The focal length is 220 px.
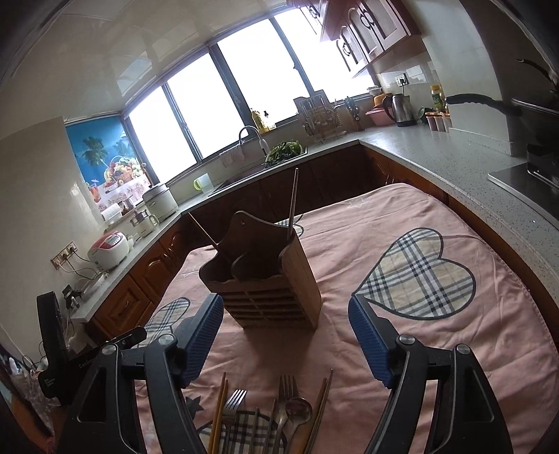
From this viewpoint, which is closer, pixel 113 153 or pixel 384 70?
pixel 384 70

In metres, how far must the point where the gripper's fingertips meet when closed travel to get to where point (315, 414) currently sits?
0.178

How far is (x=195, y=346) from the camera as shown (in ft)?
0.257

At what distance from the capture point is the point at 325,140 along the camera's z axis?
5.082 ft

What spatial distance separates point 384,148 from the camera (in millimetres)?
787

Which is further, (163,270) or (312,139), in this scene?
(312,139)

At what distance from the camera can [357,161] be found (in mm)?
1250

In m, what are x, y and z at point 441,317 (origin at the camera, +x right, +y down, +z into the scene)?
(0.204, 0.101, 0.210)

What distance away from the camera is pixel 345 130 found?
150.9 centimetres

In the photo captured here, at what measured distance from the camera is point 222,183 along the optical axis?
1837 mm

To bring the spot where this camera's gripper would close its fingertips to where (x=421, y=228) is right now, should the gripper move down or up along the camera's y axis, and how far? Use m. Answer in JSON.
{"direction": "up", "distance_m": 0.058}

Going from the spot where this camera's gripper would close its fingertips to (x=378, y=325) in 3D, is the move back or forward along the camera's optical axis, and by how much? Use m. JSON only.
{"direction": "back", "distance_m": 0.046}

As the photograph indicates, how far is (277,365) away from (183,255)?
1.448 meters

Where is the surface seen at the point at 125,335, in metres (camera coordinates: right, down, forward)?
(-0.185, 0.111, 0.181)

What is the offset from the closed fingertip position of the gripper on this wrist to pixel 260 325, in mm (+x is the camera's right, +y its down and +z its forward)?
(-41, 108, 212)

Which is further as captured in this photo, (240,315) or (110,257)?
(110,257)

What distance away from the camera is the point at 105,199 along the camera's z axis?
4.925 ft

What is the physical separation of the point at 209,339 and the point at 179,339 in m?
0.020

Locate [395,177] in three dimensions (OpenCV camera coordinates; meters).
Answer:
(0.468, -0.260, 0.790)

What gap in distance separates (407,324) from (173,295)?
59.1cm

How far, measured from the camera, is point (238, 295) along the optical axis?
30.6 cm

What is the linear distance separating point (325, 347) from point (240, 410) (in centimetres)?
15.0

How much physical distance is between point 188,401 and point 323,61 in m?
2.358

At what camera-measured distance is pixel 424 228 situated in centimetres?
35.6

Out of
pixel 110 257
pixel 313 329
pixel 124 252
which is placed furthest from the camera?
pixel 124 252

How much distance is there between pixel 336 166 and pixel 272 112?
1016 mm

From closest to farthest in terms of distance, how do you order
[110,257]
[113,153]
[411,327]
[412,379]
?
1. [412,379]
2. [411,327]
3. [110,257]
4. [113,153]
